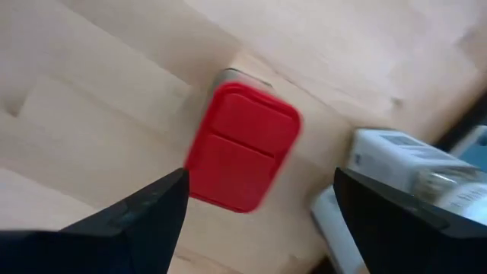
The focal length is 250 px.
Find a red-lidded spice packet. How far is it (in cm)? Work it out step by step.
Location: (243, 146)
Edges: (199, 127), (283, 161)
Size in pixels = sqrt((283 - 199)^2 + (161 - 127)^2) = 91 px
Physical size: about 4.9 cm
Depth = focal length * physical size / size in pixels = 250 * 4.9 / 91 = 13.5 cm
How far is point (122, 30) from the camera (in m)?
0.177
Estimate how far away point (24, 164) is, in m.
0.208
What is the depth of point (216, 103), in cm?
12.4
